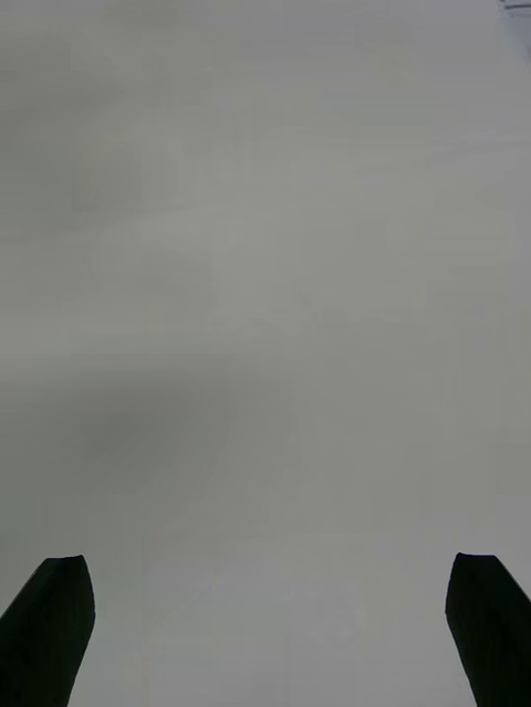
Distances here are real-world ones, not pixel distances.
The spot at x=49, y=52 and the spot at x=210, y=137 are 201 millimeters apart.
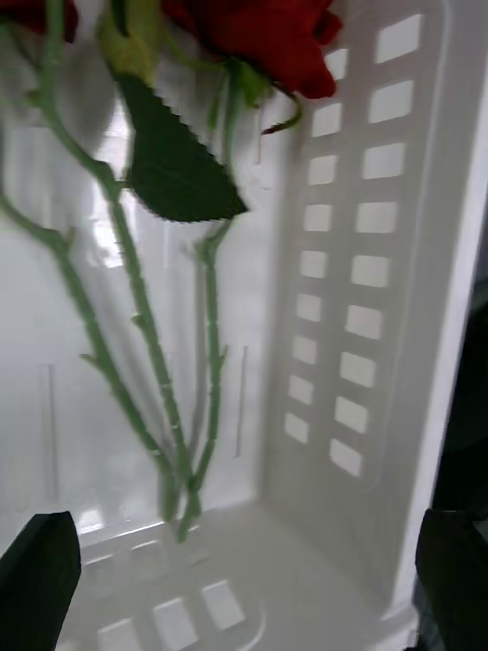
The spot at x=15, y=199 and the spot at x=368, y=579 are 250 millimeters apart.
